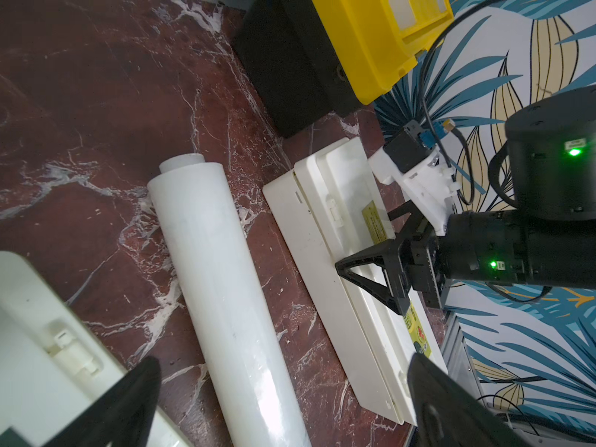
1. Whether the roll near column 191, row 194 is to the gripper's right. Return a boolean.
false
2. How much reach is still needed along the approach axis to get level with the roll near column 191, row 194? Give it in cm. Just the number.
12.9
